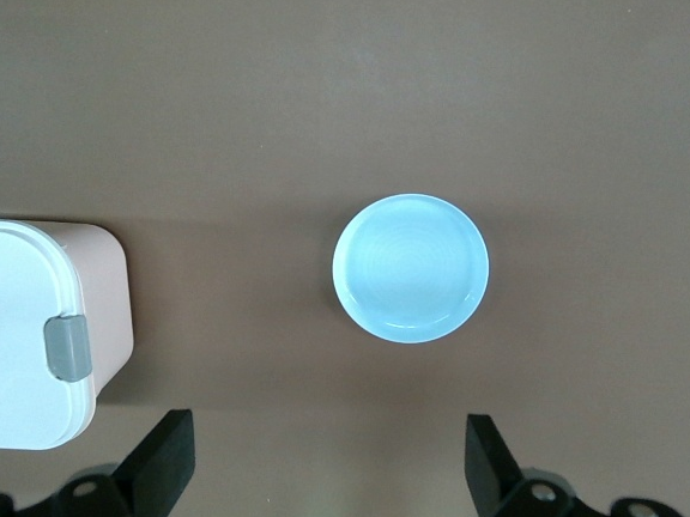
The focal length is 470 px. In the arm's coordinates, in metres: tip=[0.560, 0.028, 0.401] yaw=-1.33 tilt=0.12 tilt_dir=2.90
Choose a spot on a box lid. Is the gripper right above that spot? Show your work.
Box lid: at (35, 370)
Spot straight below the gripper: (371, 231)
Offset right in the image ≈ -0.319 m
Offset up in the image ≈ -0.108 m
Image right, in the arm's axes = (cos(yaw), sin(yaw)) = (cos(-1.33), sin(-1.33)) = (0.238, -0.971)
Image up, in the arm's axes = (-sin(yaw), cos(yaw)) = (0.971, 0.238)
Move = offset right × image right + offset up × image up = -0.319 × (0.238, -0.971) + (-0.108) × (0.971, 0.238) = (-0.181, 0.284) m
Target = tip + move = (0.560, 0.028) + (-0.181, 0.284) = (0.379, 0.312) m
Length of the move = √((-0.181)² + 0.284²) = 0.337 m
Lined up (within 0.02 m)? 0.337 ≥ 0.02, so no
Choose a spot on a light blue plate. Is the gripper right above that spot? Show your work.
Light blue plate: at (411, 262)
Spot straight below the gripper: (371, 231)
Offset right in the image ≈ 0.049 m
Offset up in the image ≈ -0.039 m
Image right, in the arm's axes = (cos(yaw), sin(yaw)) = (cos(-1.33), sin(-1.33)) = (0.238, -0.971)
Image up, in the arm's axes = (-sin(yaw), cos(yaw)) = (0.971, 0.238)
Move = offset right × image right + offset up × image up = 0.049 × (0.238, -0.971) + (-0.039) × (0.971, 0.238) = (-0.026, -0.057) m
Target = tip + move = (0.560, 0.028) + (-0.026, -0.057) = (0.534, -0.029) m
Length of the move = √((-0.026)² + (-0.057)²) = 0.063 m
Lined up (within 0.02 m)? 0.063 ≥ 0.02, so no
